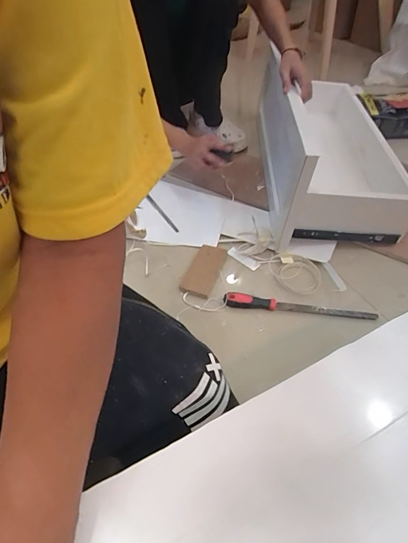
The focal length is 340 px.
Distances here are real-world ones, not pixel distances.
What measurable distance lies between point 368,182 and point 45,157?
902 millimetres

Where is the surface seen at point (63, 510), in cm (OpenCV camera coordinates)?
(-9.1, 15.6, 22.0)

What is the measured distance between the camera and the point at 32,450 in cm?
21.8

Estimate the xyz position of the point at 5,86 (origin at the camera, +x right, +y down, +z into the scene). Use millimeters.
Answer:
(-101, -94, 172)

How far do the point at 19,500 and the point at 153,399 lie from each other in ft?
0.65

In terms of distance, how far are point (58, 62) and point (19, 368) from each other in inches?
7.44

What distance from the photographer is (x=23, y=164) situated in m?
0.20

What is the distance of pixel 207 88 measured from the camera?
93.6 centimetres

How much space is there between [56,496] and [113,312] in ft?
0.40

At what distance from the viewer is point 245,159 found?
3.595 feet

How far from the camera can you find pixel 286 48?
0.83 metres

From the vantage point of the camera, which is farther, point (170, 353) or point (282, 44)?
point (282, 44)

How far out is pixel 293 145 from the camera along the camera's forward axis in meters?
0.70

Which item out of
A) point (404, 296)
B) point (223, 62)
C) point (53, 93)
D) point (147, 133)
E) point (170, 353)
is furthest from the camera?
point (223, 62)

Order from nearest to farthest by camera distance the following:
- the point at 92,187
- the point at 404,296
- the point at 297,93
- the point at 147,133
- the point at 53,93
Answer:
the point at 53,93, the point at 92,187, the point at 147,133, the point at 404,296, the point at 297,93

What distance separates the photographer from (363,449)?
338mm

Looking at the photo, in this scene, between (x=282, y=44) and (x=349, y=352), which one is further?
(x=282, y=44)

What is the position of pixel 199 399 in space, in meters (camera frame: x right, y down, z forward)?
(-0.006, 0.162, 0.430)

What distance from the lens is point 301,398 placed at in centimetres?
35.2

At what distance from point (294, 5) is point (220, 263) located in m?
2.06

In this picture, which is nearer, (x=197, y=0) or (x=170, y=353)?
(x=170, y=353)

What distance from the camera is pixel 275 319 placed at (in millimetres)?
689

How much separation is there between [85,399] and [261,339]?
473 millimetres
